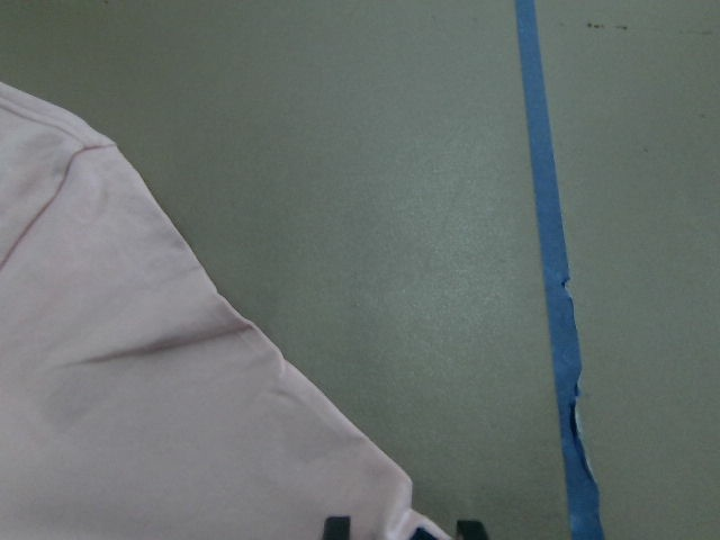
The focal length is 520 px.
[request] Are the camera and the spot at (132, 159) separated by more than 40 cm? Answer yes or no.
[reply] No
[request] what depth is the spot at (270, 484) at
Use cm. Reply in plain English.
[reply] The depth of the spot at (270, 484) is 15.8 cm.
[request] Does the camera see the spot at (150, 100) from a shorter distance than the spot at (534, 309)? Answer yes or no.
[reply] No
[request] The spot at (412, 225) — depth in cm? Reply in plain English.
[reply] In this image, the depth of the spot at (412, 225) is roughly 20.3 cm.
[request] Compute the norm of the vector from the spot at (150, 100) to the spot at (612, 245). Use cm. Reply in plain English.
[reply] The spot at (150, 100) and the spot at (612, 245) are 20.3 cm apart.
